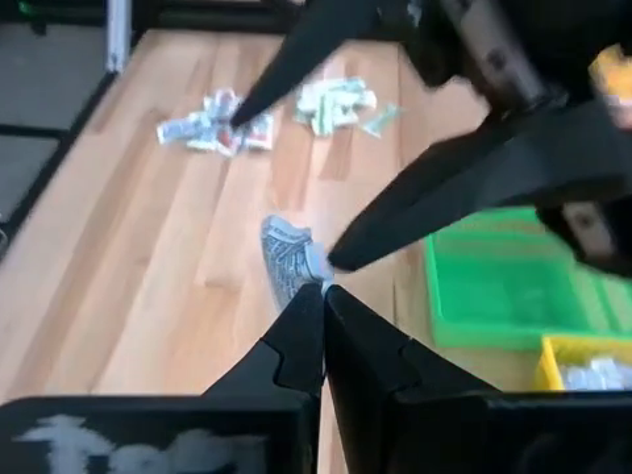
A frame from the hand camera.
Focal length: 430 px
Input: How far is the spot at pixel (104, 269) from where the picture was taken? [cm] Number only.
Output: 38.0
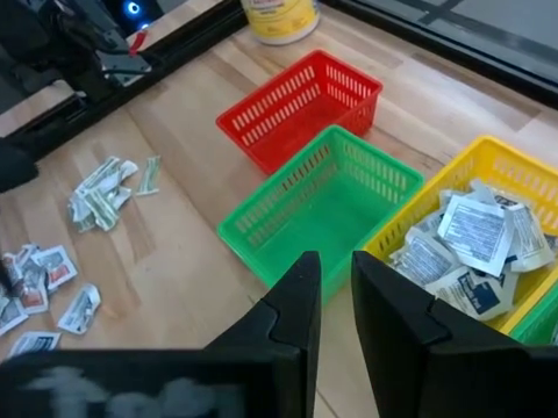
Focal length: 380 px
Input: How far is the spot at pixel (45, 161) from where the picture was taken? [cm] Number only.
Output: 57.0
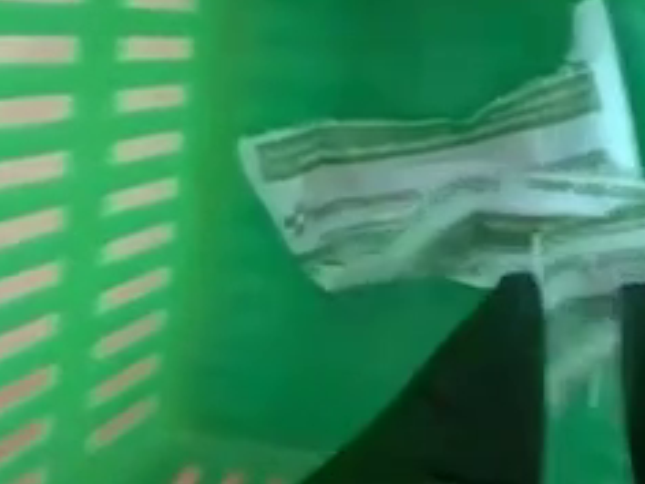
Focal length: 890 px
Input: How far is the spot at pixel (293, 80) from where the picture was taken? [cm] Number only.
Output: 13.8
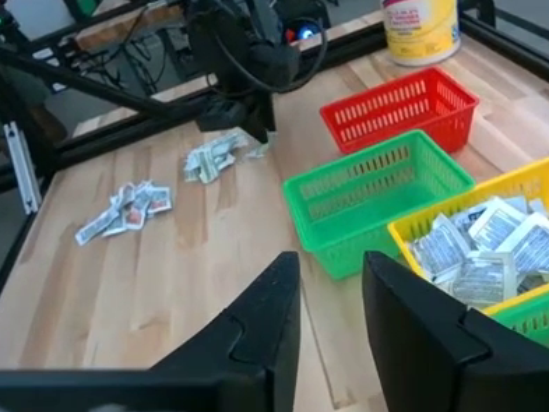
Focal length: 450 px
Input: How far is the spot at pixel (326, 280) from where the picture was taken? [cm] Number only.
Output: 42.1
